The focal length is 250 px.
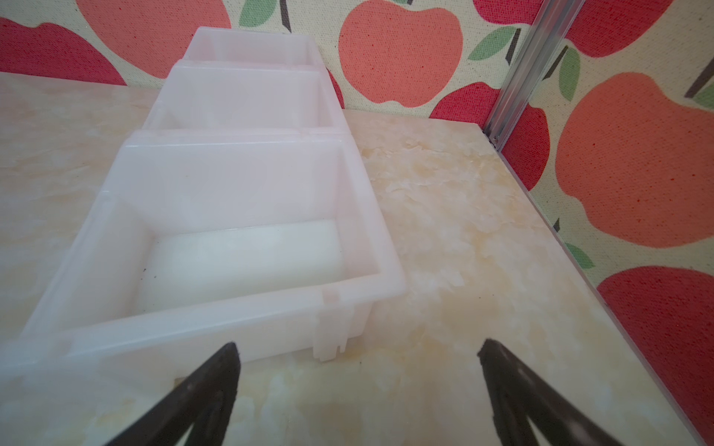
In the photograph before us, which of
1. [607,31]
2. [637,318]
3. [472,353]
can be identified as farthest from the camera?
[607,31]

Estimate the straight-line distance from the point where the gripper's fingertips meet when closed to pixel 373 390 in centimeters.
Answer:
7.6

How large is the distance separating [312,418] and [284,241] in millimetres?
120

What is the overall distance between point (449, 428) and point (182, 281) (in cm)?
19.4

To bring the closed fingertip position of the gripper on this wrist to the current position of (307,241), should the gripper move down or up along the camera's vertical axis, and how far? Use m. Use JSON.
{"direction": "up", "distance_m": 0.028}

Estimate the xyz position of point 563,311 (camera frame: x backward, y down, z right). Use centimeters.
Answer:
(-20.4, 7.5, 16.6)

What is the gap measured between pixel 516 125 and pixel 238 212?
1.465ft

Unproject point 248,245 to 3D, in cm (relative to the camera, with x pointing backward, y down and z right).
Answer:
(-20.6, 2.5, -9.3)

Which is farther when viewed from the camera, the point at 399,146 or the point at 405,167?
the point at 399,146

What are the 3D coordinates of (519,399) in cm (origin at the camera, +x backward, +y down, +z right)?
(-7.3, 5.1, 4.7)

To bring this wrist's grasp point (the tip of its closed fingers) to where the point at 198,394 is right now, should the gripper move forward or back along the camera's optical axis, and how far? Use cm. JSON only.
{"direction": "back", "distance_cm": 2.3}

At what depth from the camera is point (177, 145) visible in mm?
161

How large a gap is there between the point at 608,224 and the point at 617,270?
46 millimetres

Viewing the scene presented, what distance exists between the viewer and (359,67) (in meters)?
0.39

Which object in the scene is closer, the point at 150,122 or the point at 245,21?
the point at 150,122

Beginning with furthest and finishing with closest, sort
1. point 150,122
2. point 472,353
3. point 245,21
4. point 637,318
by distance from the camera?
point 245,21 → point 637,318 → point 150,122 → point 472,353

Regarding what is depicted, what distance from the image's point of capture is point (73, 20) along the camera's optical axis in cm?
33.4

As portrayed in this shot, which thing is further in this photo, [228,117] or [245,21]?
[245,21]

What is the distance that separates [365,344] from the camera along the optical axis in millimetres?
167

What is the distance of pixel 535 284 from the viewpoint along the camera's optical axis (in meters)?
0.22

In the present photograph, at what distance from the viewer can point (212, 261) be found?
19.2 cm

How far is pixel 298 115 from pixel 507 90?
0.35 m

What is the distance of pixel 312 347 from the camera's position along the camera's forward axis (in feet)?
0.52

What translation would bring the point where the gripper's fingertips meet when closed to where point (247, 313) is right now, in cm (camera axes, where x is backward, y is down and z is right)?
(-1.1, -1.1, -4.7)

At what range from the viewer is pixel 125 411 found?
0.427 feet

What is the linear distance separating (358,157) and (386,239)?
0.231 feet

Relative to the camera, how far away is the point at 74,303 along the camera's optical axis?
123 mm
